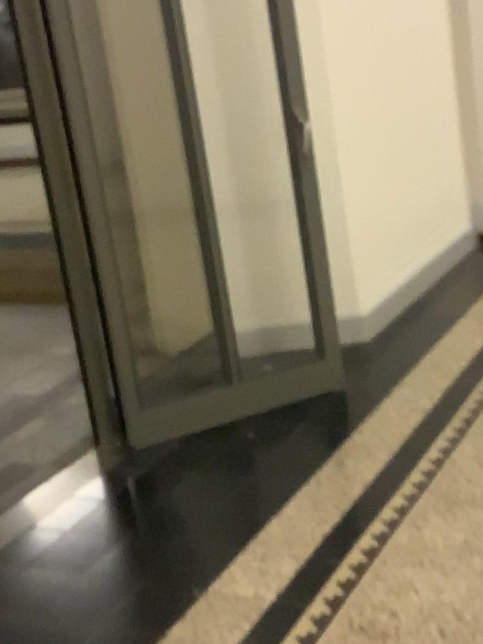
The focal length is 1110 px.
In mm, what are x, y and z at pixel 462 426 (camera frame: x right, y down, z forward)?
(726, 345, 3647)

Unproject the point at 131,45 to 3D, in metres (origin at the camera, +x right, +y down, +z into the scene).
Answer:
(-0.44, -1.11, 4.44)

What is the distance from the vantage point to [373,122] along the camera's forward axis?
4.81 m

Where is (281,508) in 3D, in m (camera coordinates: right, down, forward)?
(0.12, 0.55, 3.30)

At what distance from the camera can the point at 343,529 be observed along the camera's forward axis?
10.3ft

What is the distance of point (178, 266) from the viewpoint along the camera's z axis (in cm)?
463

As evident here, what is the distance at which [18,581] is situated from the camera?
314 cm

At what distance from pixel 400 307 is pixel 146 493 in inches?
69.1

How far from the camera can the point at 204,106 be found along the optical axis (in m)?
4.48

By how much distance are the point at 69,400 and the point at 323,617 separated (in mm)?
2082

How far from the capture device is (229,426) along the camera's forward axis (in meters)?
3.97

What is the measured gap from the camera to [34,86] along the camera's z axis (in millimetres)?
3646

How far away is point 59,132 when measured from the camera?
12.2 feet

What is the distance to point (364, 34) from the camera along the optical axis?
185 inches
